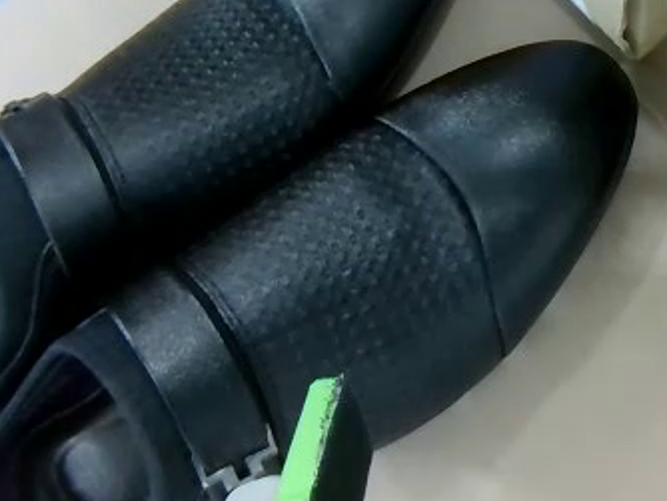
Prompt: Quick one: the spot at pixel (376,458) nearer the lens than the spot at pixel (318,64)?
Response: No.

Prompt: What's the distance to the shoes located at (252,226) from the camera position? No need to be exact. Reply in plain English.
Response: It's 209 mm away.

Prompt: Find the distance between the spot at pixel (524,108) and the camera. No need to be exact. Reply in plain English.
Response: Maybe 207 mm.

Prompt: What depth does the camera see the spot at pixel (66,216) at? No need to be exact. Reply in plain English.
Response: Maybe 203 mm.

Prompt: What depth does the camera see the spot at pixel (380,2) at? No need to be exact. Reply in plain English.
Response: 223 mm, roughly.

